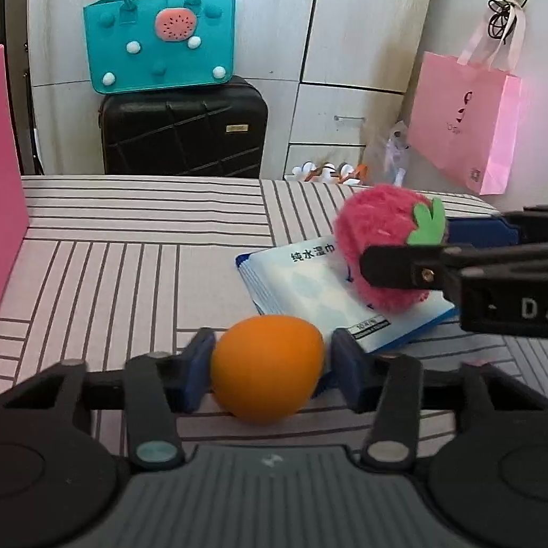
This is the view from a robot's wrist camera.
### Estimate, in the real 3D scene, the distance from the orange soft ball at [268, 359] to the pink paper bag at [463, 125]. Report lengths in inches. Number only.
32.0

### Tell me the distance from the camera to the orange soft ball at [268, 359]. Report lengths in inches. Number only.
5.0

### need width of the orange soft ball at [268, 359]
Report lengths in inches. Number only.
1.5

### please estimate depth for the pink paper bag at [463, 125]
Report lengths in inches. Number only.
29.8

